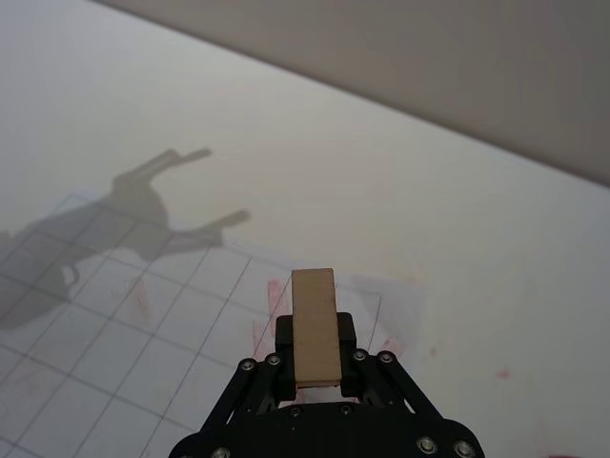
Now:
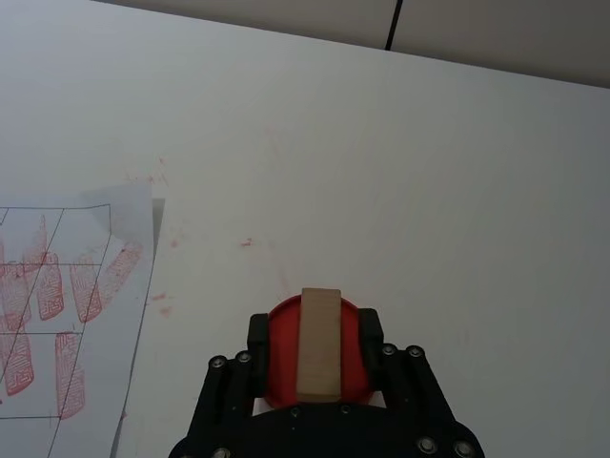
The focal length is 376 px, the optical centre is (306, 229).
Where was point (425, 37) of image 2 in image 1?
out of view
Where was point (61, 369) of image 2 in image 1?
hidden
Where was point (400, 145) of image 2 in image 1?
out of view
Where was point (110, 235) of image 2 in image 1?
[377, 323]
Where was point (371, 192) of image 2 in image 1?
out of view
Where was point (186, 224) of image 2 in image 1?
[444, 335]
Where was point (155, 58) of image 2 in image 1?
[423, 163]
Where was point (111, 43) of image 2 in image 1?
[386, 141]
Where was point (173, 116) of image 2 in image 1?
[437, 223]
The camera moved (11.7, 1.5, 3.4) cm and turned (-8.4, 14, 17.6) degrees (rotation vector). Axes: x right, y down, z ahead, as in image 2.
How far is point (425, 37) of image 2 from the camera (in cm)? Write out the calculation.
Same point in image 1: out of view, so can't triangulate
Estimated depth ≈ 34.6 cm
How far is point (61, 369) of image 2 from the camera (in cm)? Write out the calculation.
Same point in image 1: hidden, so can't triangulate
Estimated depth ≈ 19.1 cm
